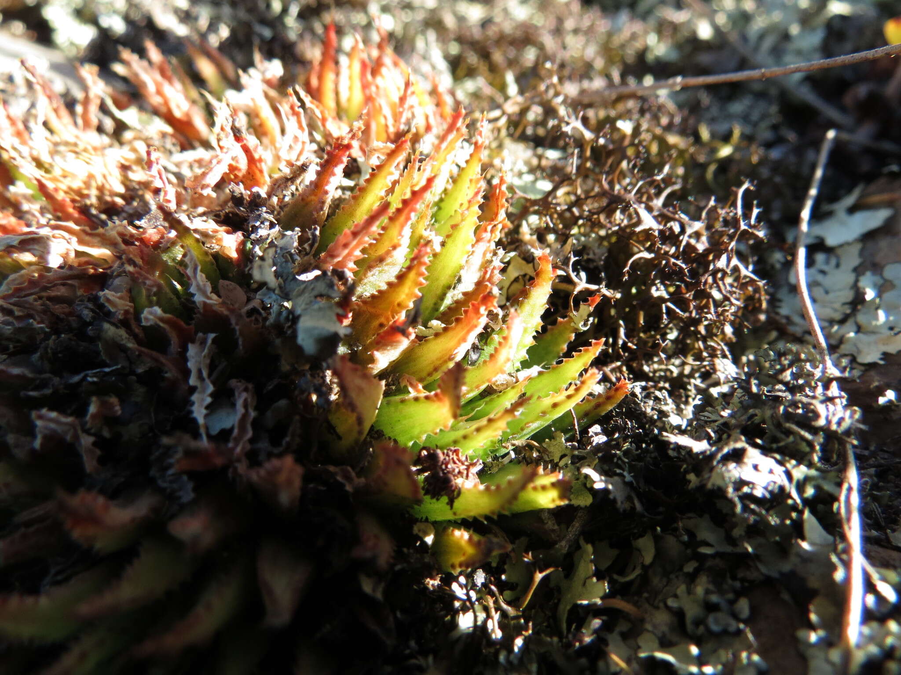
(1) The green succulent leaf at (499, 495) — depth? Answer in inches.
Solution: 3.8 in.
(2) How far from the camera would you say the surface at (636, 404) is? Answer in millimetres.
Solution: 124 mm.
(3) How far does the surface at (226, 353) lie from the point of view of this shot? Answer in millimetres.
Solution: 108 mm.
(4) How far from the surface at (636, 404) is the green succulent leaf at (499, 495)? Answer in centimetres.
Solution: 3.8 cm.
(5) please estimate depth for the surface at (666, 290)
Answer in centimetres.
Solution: 13.7 cm.
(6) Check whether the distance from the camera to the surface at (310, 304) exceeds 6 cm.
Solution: Yes.
